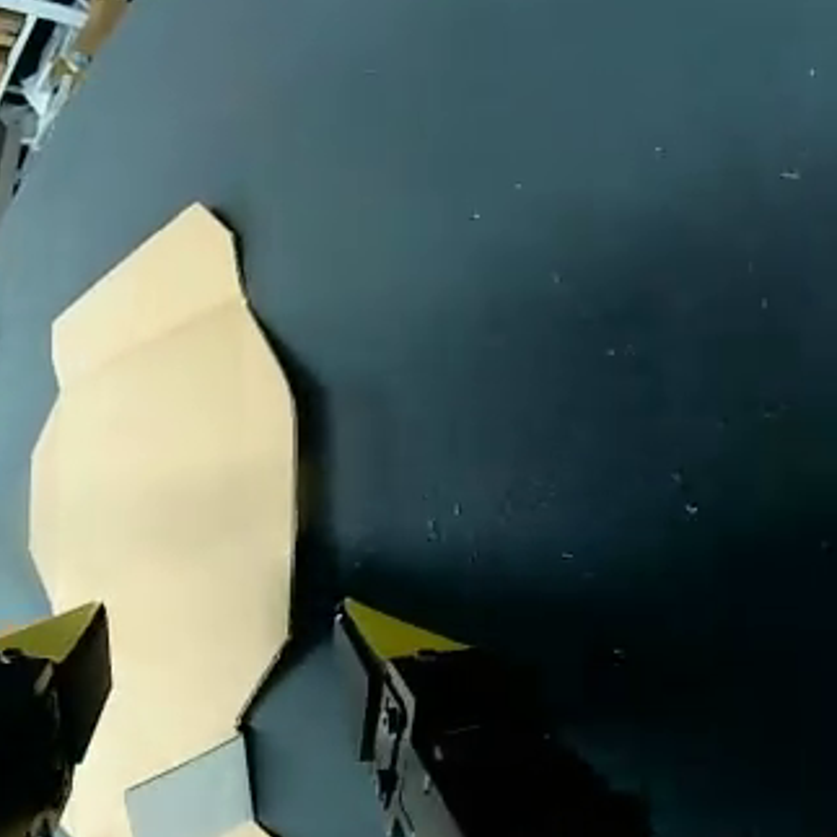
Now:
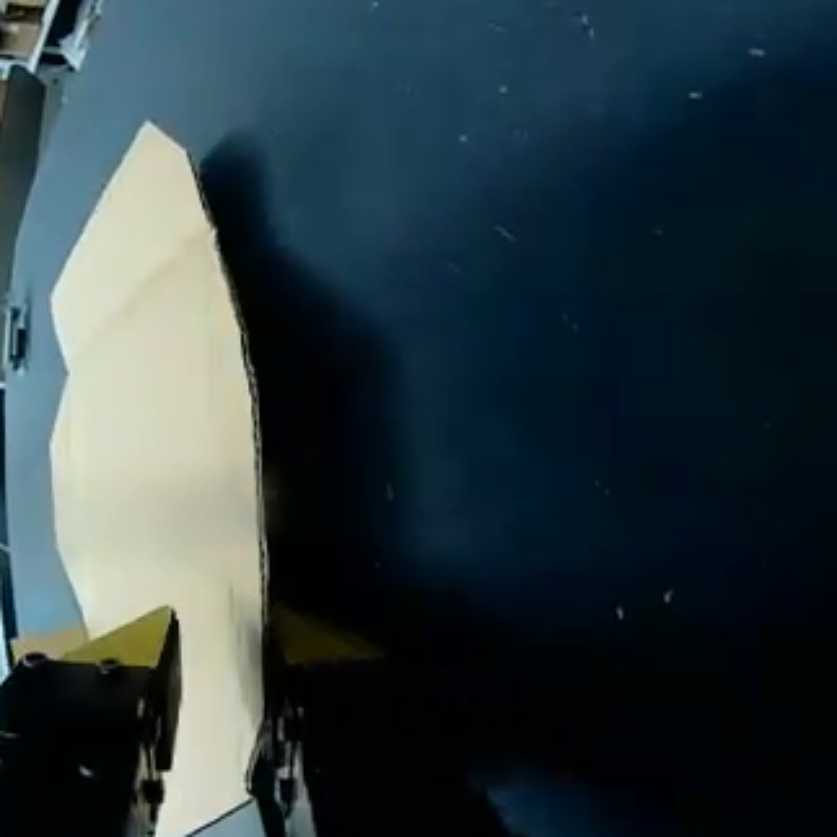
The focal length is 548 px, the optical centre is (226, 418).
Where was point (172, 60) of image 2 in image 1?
[144, 145]
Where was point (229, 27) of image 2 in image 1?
[193, 128]
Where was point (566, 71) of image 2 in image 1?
[406, 200]
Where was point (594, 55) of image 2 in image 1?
[424, 190]
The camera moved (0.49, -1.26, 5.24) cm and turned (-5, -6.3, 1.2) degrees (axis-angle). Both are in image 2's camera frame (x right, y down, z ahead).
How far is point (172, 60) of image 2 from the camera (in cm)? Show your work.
In image 1: (144, 145)
Lens distortion: too large to triangulate
Depth ≈ 19.6 cm
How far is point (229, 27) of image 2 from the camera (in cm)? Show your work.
In image 1: (193, 128)
Lens distortion: too large to triangulate
Depth ≈ 15.0 cm
